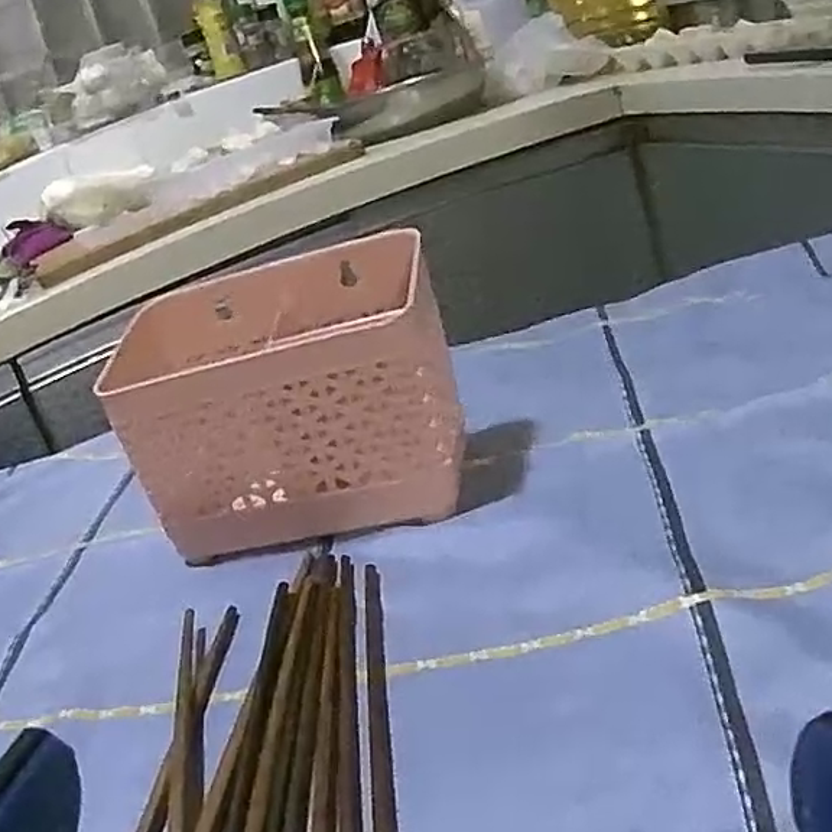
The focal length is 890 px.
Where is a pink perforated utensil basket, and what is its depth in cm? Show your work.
Position in the image: (282, 399)
Endpoints: (125, 448), (451, 365)
Size in pixels = sqrt((451 - 125)^2 + (448 - 365)^2) = 336 px
Physical size ≈ 16.3 cm
Distance from the camera = focal length * physical size / size in pixels = 890 * 16.3 / 336 = 43.2 cm
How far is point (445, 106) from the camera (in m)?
1.055
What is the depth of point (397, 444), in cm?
40.5
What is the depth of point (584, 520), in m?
0.382
